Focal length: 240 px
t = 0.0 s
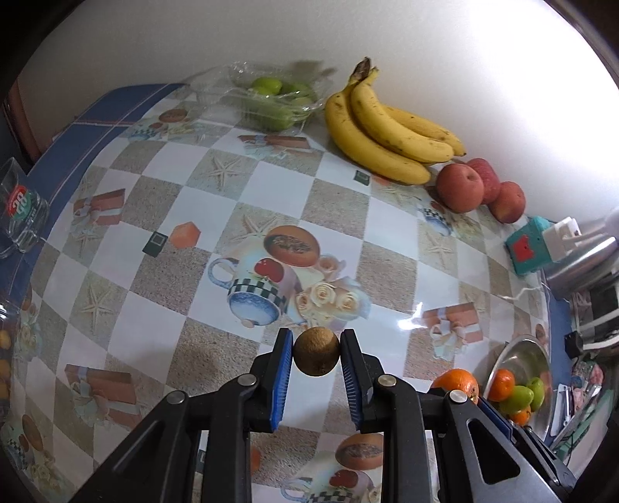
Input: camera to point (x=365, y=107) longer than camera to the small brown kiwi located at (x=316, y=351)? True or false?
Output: true
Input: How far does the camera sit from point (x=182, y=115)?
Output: roughly 25.8 cm
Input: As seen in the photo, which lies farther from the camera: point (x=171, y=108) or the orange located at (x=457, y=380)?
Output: point (x=171, y=108)
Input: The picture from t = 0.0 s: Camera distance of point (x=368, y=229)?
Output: roughly 23.9 cm
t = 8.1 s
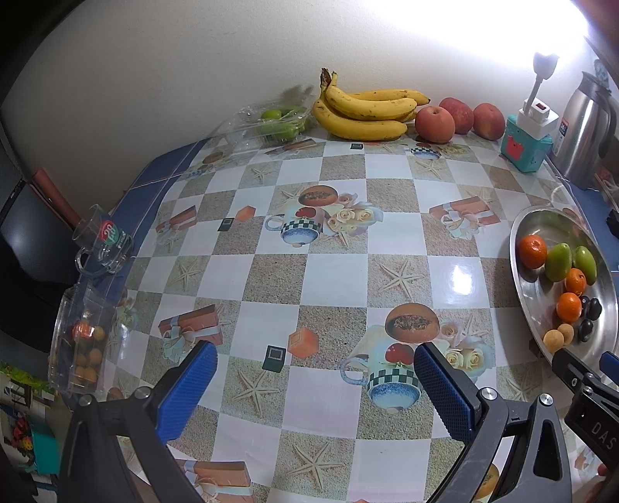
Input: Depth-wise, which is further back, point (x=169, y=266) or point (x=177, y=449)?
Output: point (x=169, y=266)
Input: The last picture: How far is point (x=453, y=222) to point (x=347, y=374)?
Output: roughly 20.9 cm
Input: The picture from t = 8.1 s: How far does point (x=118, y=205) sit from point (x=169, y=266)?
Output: roughly 39.8 cm
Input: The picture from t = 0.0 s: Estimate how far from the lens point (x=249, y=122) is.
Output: roughly 27.6 cm
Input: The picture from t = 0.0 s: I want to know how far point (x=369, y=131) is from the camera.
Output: roughly 25.0 cm
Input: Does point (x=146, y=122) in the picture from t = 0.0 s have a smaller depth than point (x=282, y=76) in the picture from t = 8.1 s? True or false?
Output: true
